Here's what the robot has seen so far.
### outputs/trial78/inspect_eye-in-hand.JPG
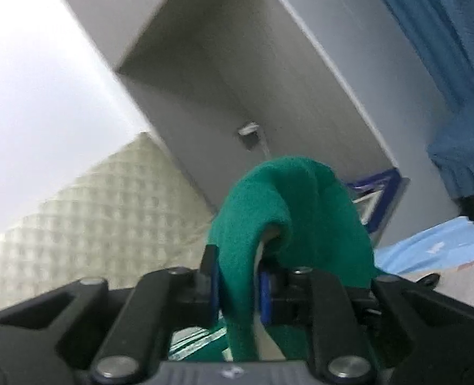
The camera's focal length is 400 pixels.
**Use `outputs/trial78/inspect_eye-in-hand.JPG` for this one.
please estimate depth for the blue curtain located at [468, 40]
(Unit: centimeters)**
95

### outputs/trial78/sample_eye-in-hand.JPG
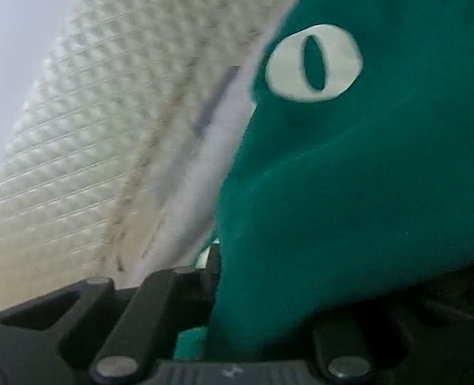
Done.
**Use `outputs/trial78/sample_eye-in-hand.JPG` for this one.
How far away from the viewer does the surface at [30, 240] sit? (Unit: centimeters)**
97

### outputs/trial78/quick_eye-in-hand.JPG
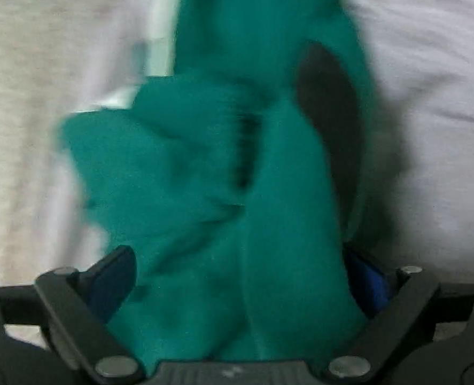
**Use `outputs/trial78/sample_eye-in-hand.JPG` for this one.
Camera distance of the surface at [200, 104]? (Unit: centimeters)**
100

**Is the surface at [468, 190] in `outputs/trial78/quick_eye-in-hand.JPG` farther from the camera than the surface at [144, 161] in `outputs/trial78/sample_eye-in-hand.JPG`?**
No.

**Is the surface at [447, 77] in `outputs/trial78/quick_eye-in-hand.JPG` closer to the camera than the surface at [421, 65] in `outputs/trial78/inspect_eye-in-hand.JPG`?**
Yes.

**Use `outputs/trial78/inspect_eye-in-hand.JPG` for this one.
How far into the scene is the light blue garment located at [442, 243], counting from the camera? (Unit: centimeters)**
61

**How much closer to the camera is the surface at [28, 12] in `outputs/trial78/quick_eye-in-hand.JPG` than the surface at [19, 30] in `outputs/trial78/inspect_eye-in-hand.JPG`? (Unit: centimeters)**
23

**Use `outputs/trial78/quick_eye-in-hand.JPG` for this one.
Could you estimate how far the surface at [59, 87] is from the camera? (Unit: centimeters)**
98

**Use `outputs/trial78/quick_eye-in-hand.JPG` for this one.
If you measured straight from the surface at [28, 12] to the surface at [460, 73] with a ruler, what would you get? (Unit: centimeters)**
112

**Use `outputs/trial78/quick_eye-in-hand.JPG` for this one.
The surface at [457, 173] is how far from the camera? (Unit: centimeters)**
14

